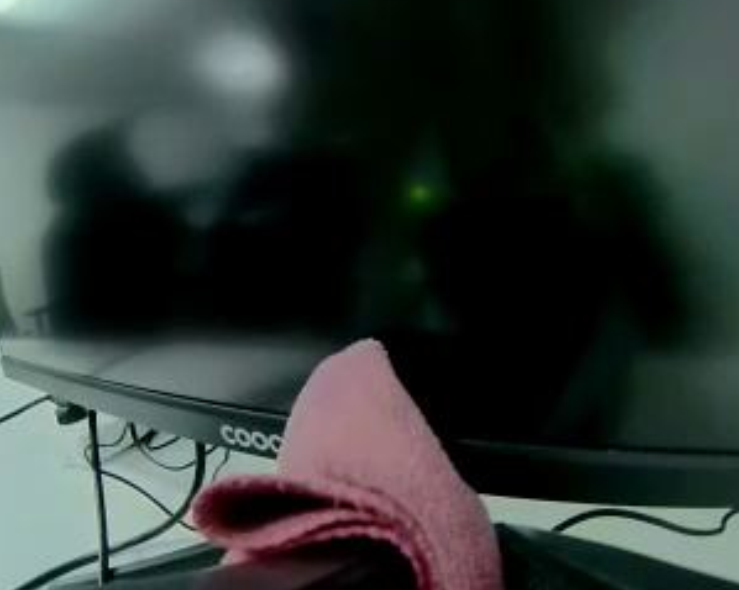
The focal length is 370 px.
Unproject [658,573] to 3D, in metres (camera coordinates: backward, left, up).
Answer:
(-0.045, -0.054, -0.054)

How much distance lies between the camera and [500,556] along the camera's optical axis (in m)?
0.08

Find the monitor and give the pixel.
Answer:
[648, 95]

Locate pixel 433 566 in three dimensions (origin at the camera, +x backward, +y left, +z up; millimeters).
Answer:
(-72, -13, -63)

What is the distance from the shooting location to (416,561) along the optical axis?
0.07m

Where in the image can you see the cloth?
(384, 462)

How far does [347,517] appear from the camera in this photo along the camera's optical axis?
0.262 ft

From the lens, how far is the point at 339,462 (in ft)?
0.31

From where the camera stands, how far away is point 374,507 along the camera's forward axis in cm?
8.2

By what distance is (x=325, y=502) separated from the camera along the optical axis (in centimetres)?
8.4

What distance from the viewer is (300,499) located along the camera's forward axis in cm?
8.6

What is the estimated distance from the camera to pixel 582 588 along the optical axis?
5.1cm
